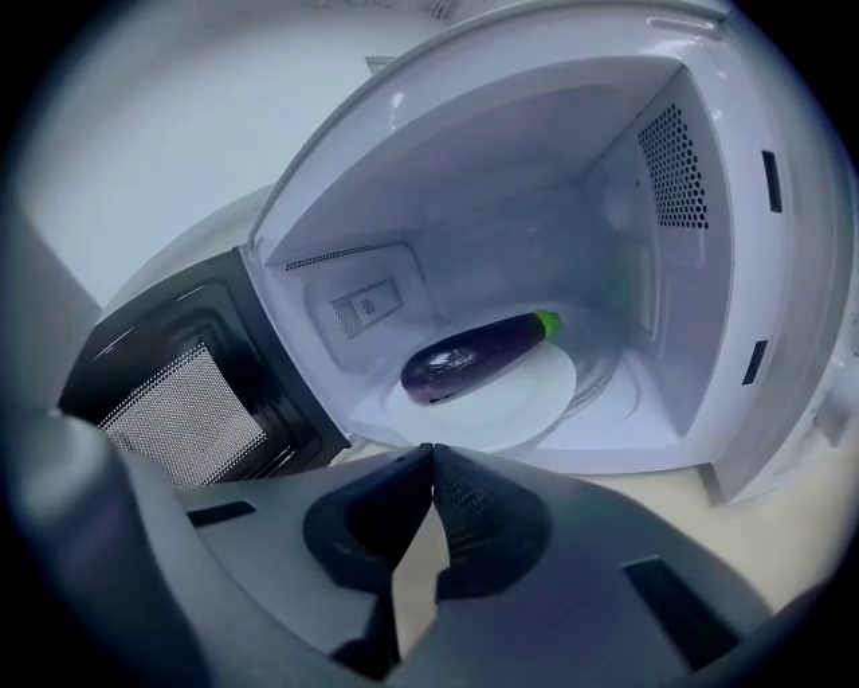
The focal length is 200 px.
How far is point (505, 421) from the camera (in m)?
0.14
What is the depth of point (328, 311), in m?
0.21
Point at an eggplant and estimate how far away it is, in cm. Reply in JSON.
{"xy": [470, 360], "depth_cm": 16.6}
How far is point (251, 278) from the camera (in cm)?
14.2
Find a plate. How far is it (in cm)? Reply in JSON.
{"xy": [530, 403], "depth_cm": 14.6}
